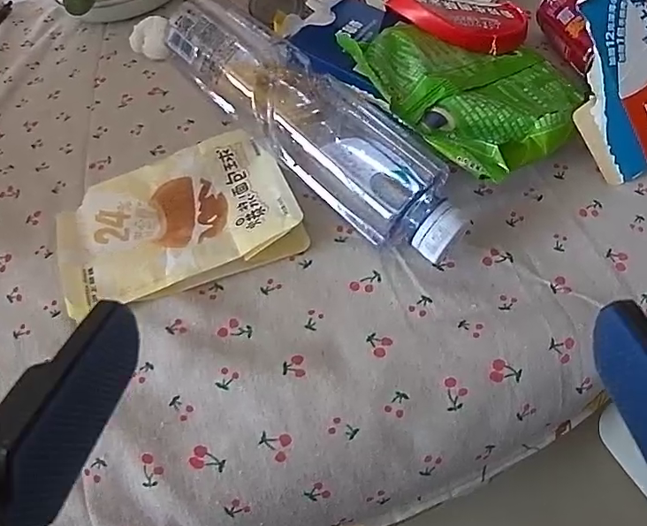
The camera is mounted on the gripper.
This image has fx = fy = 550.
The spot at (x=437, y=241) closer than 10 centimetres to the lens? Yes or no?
No.
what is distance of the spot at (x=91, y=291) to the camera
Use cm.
Maybe 30.2 centimetres.
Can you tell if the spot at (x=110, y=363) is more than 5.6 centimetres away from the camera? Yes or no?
Yes.
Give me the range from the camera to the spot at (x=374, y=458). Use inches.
It's 10.1 inches away.
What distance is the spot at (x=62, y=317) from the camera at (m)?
The spot at (x=62, y=317) sits about 0.295 metres away.
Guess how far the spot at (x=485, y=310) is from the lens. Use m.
Around 0.287 metres.
